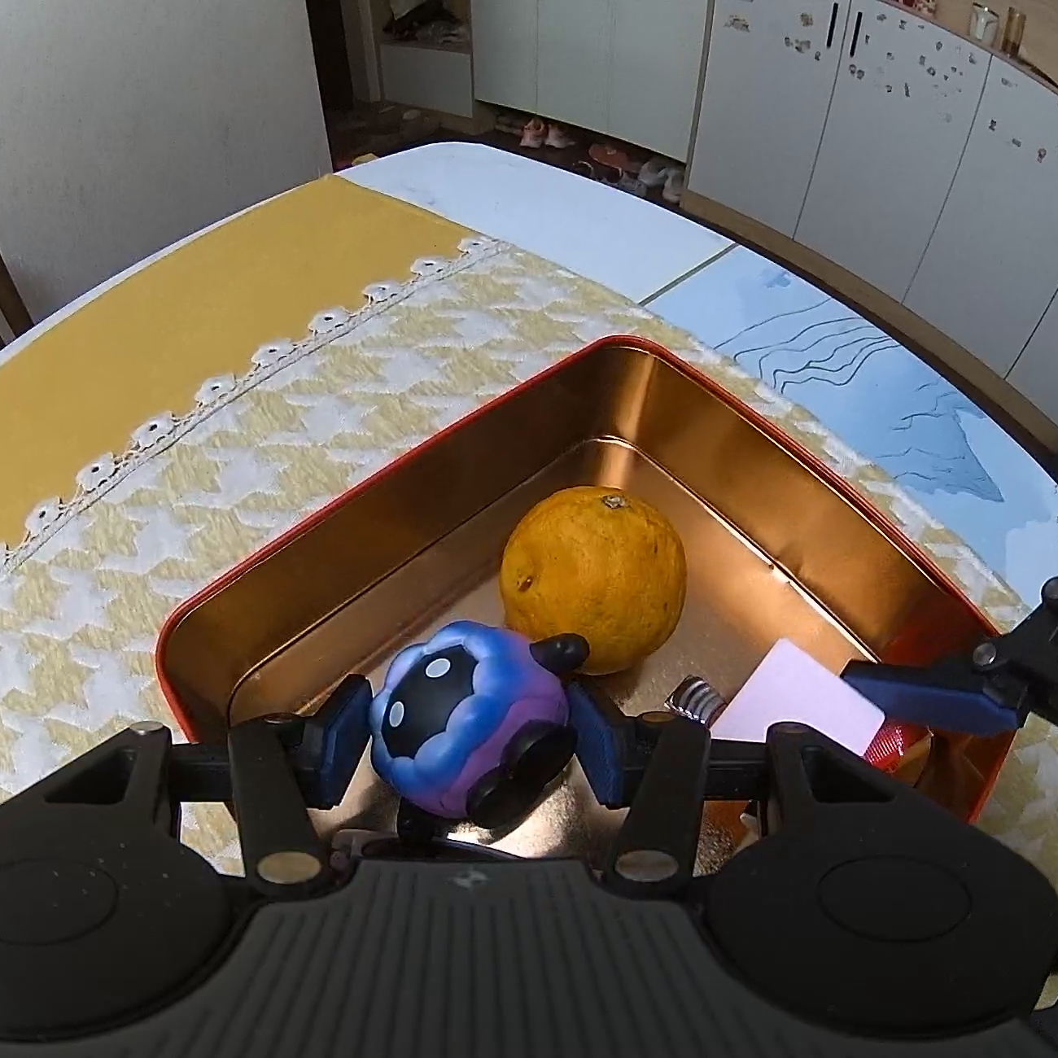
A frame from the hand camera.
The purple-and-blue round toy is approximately 48 mm in width.
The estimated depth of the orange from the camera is 149 mm.
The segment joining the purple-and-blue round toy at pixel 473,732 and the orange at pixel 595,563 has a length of 53 mm.
